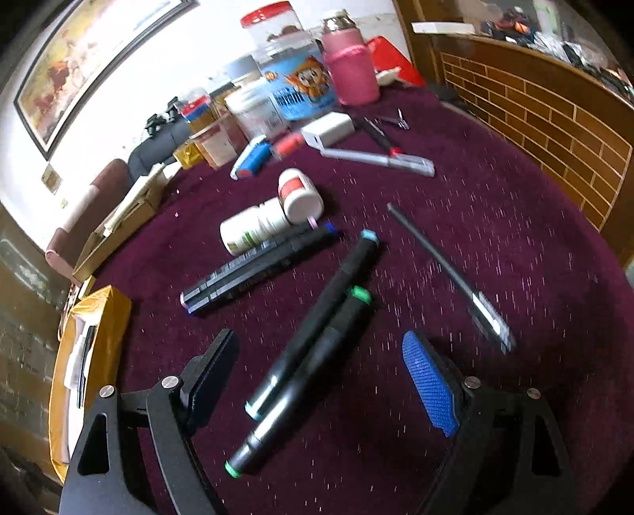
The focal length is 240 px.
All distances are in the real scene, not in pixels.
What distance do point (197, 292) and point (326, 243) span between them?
0.397 ft

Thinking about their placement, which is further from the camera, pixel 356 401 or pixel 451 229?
pixel 451 229

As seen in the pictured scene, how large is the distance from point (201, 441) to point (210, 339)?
0.086m

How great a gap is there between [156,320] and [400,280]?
24.7 centimetres

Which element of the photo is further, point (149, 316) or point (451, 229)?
point (149, 316)

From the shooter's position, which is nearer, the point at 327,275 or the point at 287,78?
the point at 327,275

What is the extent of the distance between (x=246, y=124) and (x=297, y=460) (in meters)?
0.444

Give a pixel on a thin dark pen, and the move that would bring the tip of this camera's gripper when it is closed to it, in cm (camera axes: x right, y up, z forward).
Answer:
(448, 269), offset (8.3, 3.6, 1.4)

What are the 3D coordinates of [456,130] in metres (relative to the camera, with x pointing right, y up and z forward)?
(0.149, 0.149, 0.201)

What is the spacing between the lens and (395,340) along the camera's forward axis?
13.6 centimetres

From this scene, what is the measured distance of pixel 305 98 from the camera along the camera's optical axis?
0.980ft

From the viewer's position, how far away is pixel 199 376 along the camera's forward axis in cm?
7.4

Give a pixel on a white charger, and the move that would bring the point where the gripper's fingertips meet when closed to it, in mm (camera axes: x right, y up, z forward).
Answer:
(329,128), offset (13, 213, 145)

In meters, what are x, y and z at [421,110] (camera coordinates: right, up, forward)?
(0.133, 0.205, 0.248)

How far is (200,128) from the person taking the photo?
32.0 centimetres

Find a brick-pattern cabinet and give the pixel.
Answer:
(535,119)

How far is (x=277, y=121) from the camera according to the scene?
1.181 feet

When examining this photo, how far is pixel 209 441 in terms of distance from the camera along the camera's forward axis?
0.428 ft

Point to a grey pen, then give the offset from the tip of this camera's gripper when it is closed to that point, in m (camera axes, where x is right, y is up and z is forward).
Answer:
[377, 158], offset (0.060, 0.151, 0.102)

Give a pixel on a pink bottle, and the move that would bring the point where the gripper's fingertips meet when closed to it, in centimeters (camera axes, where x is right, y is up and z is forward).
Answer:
(351, 67), offset (4.9, 34.9, 15.2)

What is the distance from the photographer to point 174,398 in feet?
0.207

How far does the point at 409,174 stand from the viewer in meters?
0.211
